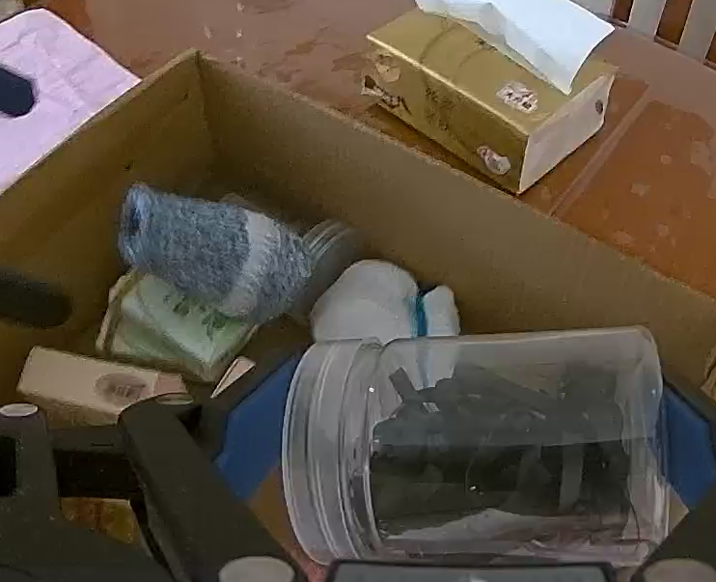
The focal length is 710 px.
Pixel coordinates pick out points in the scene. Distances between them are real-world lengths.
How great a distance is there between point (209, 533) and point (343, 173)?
27.1cm

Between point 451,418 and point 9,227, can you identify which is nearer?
point 451,418

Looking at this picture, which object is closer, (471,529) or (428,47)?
(471,529)

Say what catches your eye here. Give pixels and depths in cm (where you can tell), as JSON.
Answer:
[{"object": "gold tissue box", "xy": [486, 96], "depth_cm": 39.5}, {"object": "clear plastic jar", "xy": [486, 457]}, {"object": "blue knitted sock roll", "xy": [216, 250], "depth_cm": 28.9}, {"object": "open cardboard box", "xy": [322, 139], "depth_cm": 32.2}]

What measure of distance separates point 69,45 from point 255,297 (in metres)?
0.350

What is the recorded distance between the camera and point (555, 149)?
0.416 m

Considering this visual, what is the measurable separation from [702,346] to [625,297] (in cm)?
3.7

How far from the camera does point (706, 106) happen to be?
1.557 ft

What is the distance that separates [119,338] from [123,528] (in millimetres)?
108

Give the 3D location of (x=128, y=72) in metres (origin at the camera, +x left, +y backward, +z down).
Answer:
(0.174, -0.499, -0.156)

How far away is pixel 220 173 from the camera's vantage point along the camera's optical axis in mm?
396

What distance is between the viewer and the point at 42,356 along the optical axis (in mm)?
315

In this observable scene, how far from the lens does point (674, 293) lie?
0.254m

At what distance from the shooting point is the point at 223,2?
0.557 metres

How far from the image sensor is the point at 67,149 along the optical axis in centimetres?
30.2

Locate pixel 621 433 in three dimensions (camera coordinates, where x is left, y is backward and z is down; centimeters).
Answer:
(-4.2, -11.0, 2.4)

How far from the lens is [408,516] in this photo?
0.119 metres

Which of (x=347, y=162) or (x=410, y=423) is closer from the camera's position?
(x=410, y=423)
